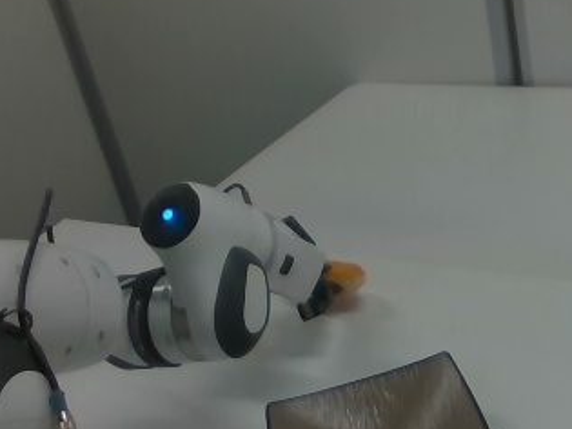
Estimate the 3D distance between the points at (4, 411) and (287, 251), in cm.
50.9
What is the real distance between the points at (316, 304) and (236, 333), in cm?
21.8
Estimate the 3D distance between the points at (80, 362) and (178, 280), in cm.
21.0
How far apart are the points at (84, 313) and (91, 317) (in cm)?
0.7
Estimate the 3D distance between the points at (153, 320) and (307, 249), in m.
0.18
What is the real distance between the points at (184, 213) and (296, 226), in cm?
28.4
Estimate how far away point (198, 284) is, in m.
1.08
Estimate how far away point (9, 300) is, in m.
0.81
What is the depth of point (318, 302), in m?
1.31
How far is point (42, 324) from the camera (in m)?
0.83
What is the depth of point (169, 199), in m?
1.09
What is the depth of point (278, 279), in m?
1.19
